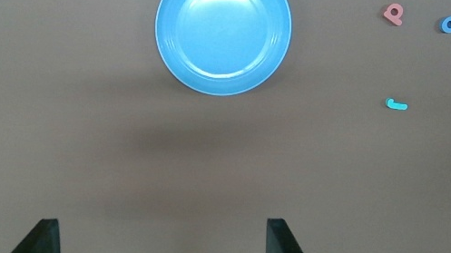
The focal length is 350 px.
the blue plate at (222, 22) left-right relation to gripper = Right.
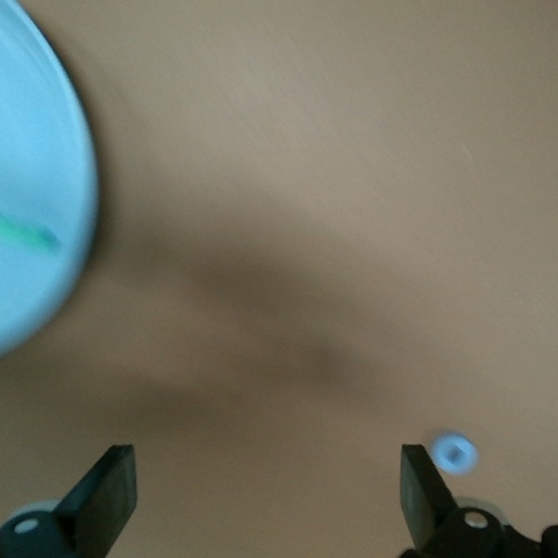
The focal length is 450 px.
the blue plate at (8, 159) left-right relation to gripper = Left.
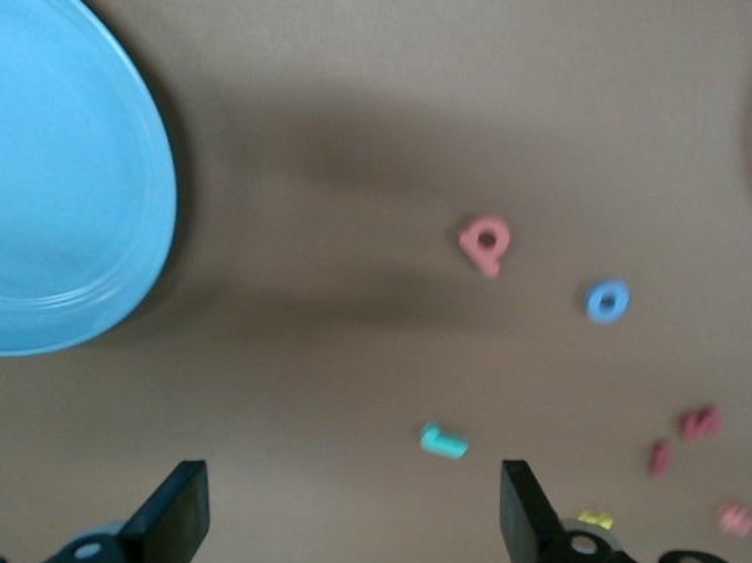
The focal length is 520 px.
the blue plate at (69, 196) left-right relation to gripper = Left.
